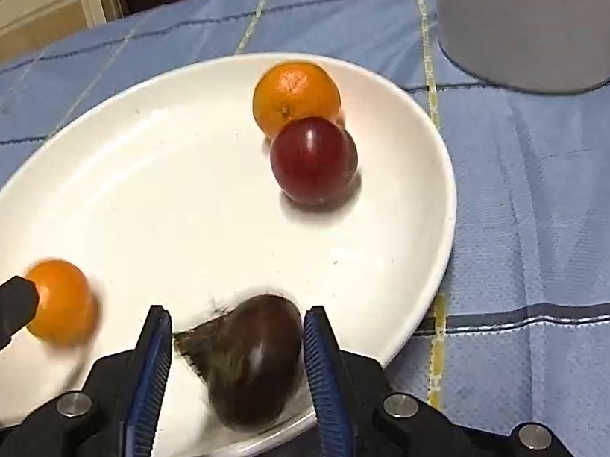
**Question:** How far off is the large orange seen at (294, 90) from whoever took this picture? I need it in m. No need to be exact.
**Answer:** ~0.22 m

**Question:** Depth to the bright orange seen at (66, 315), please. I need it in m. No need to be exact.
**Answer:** ~0.19 m

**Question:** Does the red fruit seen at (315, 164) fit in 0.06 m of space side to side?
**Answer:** yes

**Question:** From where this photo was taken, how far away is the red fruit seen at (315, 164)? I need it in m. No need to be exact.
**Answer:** ~0.19 m

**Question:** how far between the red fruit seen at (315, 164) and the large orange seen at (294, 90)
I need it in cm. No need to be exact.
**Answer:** ~5 cm

